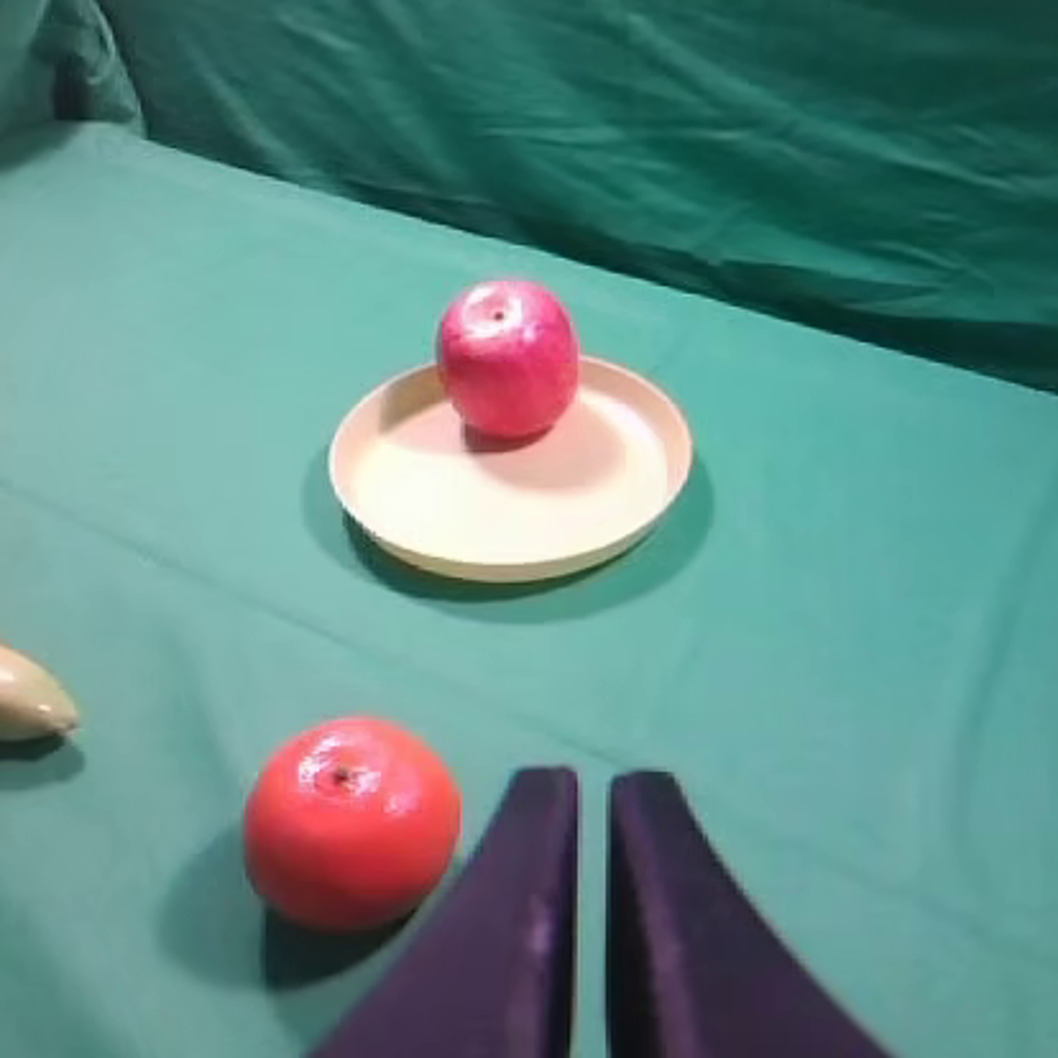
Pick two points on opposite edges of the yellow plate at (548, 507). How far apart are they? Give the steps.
True size ≈ 18.1 cm
Opposite edges: (333, 480), (690, 463)
Size in the image = √((690 - 333)² + (480 - 463)²) = 357 px
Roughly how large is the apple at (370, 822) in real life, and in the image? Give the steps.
True size ≈ 7.4 cm
Opposite edges: (244, 822), (458, 822)
Size in the image = 458 - 244 = 214 px
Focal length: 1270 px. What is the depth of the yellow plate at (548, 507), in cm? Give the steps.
Distance from the camera = focal length × true size / size in the image = 1270 × 18.1 / 357 = 64.4 cm
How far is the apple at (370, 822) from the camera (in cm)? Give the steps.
Distance from the camera = focal length × true size / size in the image = 1270 × 7.4 / 214 = 43.9 cm
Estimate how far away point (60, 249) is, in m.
0.852
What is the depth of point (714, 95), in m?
0.766
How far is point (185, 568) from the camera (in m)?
0.612
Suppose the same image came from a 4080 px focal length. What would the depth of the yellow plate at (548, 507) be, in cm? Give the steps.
Distance from the camera = focal length × true size / size in the image = 4080 × 18.1 / 357 = 206.9 cm
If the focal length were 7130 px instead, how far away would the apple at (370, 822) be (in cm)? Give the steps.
Distance from the camera = focal length × true size / size in the image = 7130 × 7.4 / 214 = 246.6 cm
